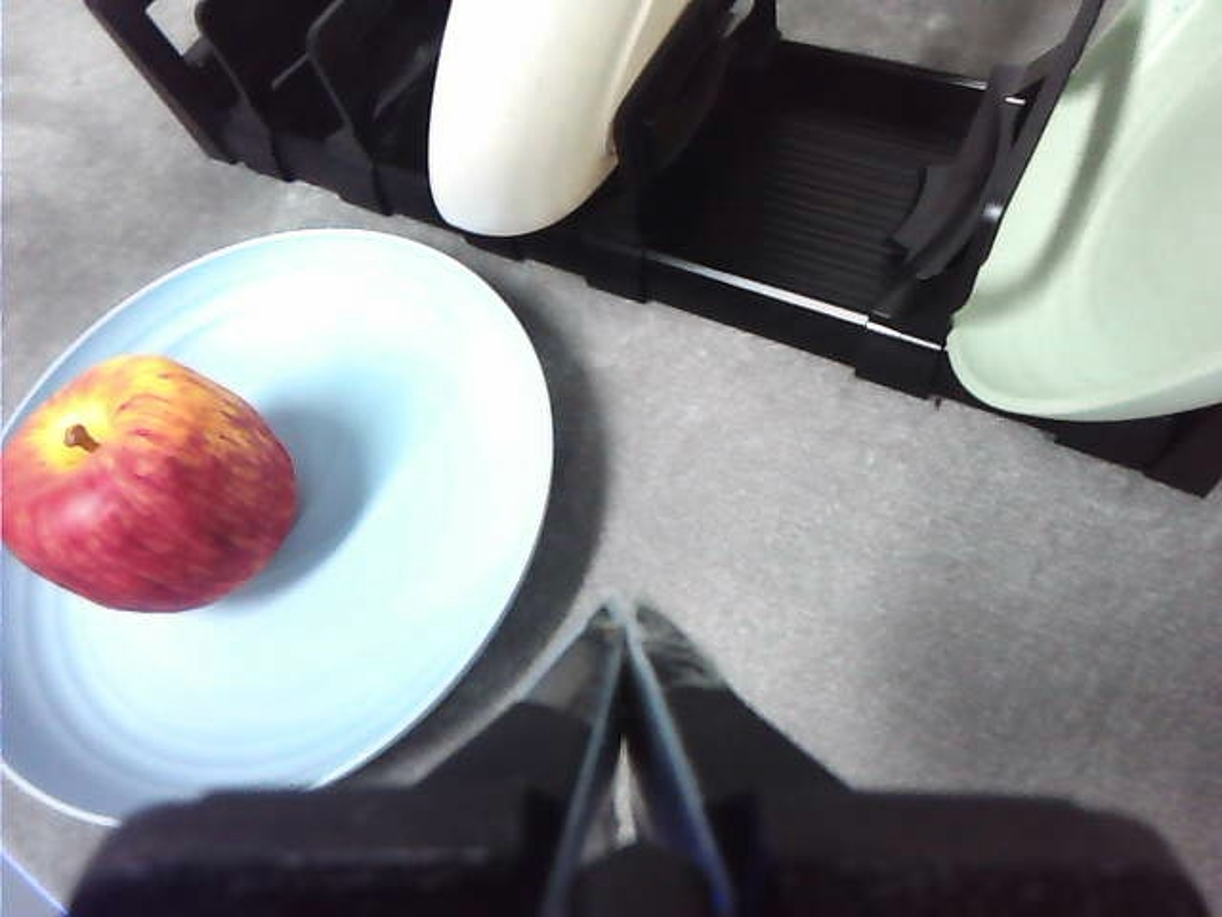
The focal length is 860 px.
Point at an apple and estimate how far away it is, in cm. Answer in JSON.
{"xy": [144, 486], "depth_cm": 22.0}
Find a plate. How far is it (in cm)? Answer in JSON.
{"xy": [401, 478], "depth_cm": 28.1}
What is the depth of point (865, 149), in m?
0.31
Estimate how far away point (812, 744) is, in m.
0.23
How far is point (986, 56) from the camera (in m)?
0.32
